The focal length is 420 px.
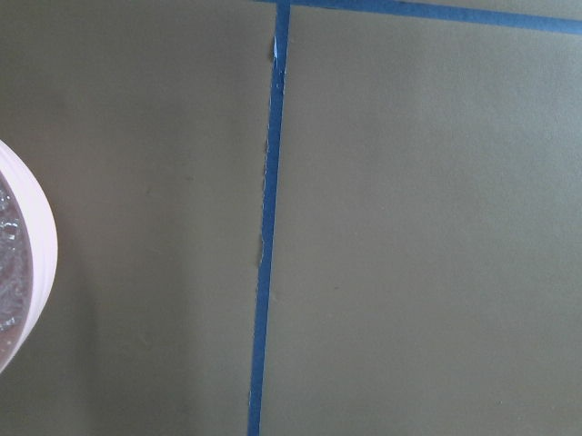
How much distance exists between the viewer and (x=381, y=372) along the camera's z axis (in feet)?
1.170

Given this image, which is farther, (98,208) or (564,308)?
(564,308)

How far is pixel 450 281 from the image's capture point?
349 millimetres

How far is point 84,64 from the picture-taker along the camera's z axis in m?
0.305

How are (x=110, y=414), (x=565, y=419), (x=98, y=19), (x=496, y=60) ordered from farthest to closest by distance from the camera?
(x=565, y=419), (x=110, y=414), (x=496, y=60), (x=98, y=19)

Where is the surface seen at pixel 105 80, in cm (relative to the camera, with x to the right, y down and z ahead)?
(-13.6, -10.0, 30.8)

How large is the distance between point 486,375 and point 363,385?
0.109m

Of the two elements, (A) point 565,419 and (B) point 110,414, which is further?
(A) point 565,419

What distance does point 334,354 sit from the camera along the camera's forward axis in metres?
0.352

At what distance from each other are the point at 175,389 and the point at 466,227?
27.2 cm

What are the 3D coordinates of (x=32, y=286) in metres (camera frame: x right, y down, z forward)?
(-0.142, 0.038, 0.229)

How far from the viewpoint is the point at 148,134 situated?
31.5cm

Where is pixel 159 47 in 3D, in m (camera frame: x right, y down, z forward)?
(-0.097, -0.124, 0.307)

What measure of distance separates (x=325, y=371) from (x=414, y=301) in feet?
0.313

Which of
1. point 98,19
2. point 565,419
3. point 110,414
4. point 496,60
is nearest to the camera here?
point 98,19

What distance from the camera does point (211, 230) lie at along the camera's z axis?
1.079ft

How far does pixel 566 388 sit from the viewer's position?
37.1 cm

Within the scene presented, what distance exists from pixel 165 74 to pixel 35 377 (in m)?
0.261

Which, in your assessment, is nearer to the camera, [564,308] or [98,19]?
[98,19]

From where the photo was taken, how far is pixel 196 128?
0.317m

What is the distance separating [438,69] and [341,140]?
0.301 ft

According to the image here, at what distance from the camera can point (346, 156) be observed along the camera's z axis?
0.327 metres

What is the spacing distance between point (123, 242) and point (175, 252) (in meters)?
0.041
